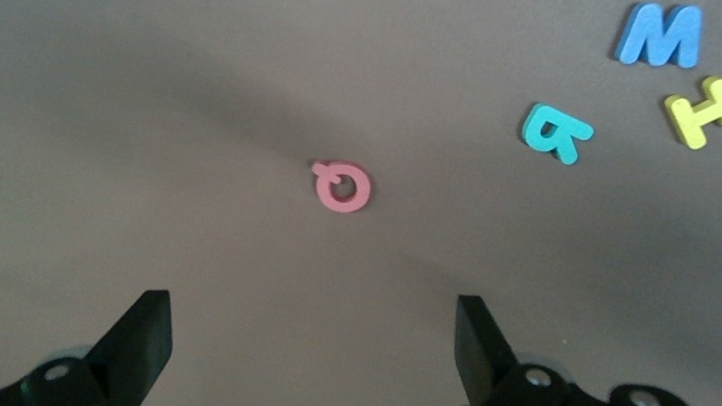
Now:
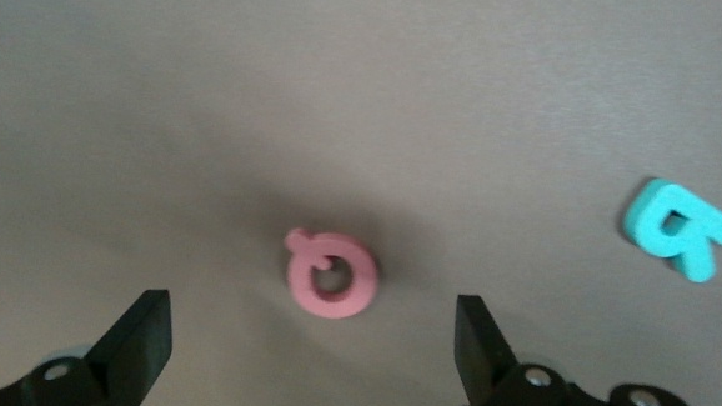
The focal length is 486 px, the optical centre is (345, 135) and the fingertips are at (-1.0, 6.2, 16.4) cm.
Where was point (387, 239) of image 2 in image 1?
[375, 160]
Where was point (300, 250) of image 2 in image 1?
[321, 173]
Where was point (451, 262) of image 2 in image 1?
[418, 170]
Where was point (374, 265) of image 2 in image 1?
[369, 178]
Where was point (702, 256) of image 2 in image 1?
[569, 148]
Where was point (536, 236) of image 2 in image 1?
[468, 148]
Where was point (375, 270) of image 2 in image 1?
[370, 181]
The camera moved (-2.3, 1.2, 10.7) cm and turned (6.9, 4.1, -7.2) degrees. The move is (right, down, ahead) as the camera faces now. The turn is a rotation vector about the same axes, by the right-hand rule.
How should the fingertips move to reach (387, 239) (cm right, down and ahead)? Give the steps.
In image 1: (375, 160)
Lens distortion: small
Without the rotation = (375, 160) rotated by (-6.9, -4.1, 7.2) degrees = (333, 221)
Shift in x = 333 - 387 = -54 px
Pixels from centre = 333 - 345 = -12 px
Depth = (focal length * move right - pixels from centre * move ahead) / shift = (486 * (-2.3) - (-12) * 10.7) / (-54) = (-1117.8 - (-128.4)) / (-54) = -989.4 / (-54) = 18.3 cm
Right of the camera = (x - centre x) * depth / focal length = (387 - 345) * 18.3 / 486 = 1.6 cm
Down from the camera = (y - centre y) * depth / focal length = (239 - 135) * 18.3 / 486 = 3.9 cm
From the fingertips = (right, down, depth) - fingertips = (1.6, 3.9, 18.3) - (-1.0, 6.2, 16.4) = (2.6, -2.3, 1.9) cm
If I closed now, would that point be between the fingertips? no
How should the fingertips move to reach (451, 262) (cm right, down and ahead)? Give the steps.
In image 1: (418, 170)
Lens distortion: small
Without the rotation = (418, 170) rotated by (-6.9, -4.1, 7.2) degrees = (375, 236)
Shift in x = 375 - 451 = -76 px
Pixels from centre = 375 - 345 = 30 px
Depth = (focal length * move right - pixels from centre * move ahead) / shift = (486 * (-2.3) - 30 * 10.7) / (-76) = (-1117.8 - 321) / (-76) = -1438.8 / (-76) = 18.9 cm
Right of the camera = (x - centre x) * depth / focal length = (451 - 345) * 18.9 / 486 = 4.1 cm
Down from the camera = (y - centre y) * depth / focal length = (262 - 135) * 18.9 / 486 = 4.9 cm
From the fingertips = (right, down, depth) - fingertips = (4.1, 4.9, 18.9) - (-1.0, 6.2, 16.4) = (5.1, -1.3, 2.5) cm
If I closed now, would that point be between the fingertips? no
